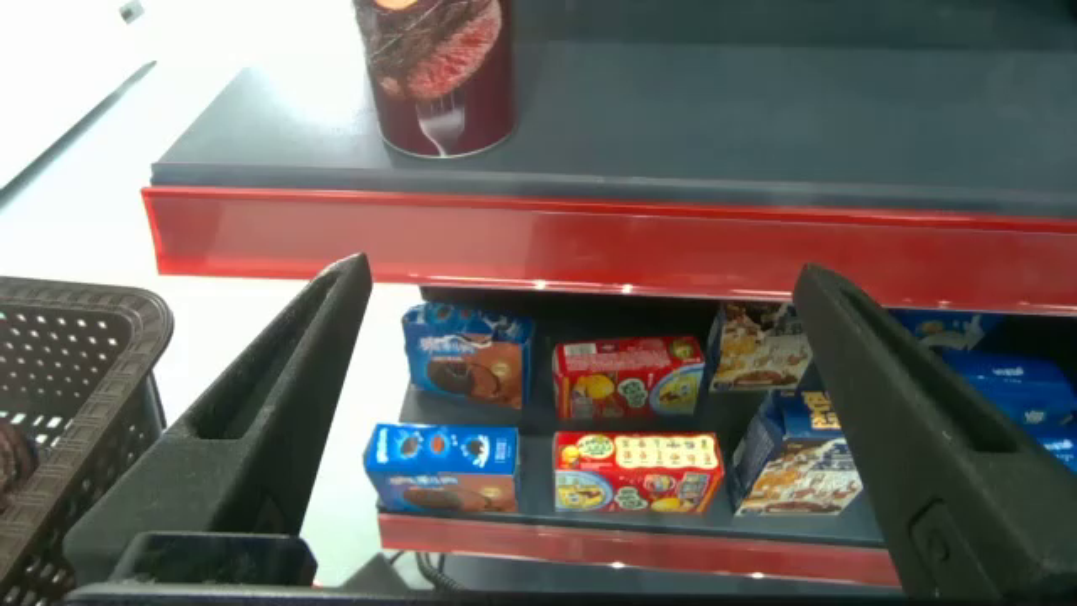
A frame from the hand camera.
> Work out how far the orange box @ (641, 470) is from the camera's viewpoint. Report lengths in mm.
Around 444 millimetres
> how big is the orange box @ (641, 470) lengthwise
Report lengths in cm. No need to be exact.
Around 14 centimetres
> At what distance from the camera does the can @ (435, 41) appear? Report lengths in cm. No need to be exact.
Around 19 centimetres
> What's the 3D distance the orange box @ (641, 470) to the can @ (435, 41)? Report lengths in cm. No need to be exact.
Around 36 centimetres
